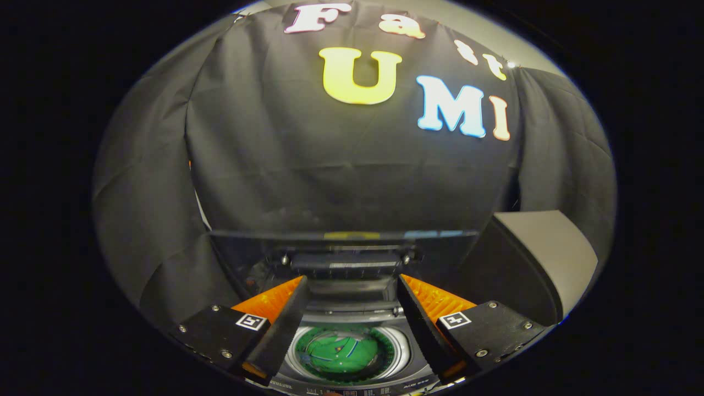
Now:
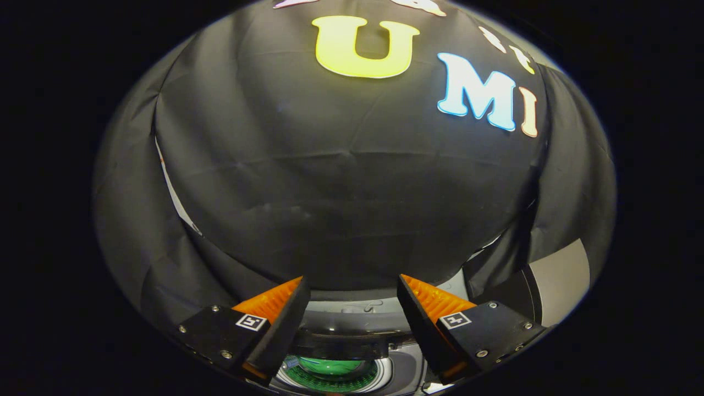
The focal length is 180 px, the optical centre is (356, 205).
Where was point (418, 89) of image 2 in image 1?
[402, 109]
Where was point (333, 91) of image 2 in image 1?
[337, 115]
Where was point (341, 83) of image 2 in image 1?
[343, 108]
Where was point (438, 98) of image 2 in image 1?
[418, 116]
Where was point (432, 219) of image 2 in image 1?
[423, 219]
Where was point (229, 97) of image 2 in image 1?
[255, 115]
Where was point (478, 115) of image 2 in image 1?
[452, 127]
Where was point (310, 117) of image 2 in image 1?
[320, 136]
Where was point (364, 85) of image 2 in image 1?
[361, 110]
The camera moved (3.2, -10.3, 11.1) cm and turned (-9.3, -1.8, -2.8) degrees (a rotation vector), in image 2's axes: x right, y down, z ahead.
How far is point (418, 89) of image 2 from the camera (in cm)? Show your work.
In image 1: (402, 109)
Lens distortion: too large to triangulate
Depth by eye ≈ 40.6 cm
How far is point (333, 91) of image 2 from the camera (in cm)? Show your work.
In image 1: (337, 115)
Lens distortion: too large to triangulate
Depth by eye ≈ 38.9 cm
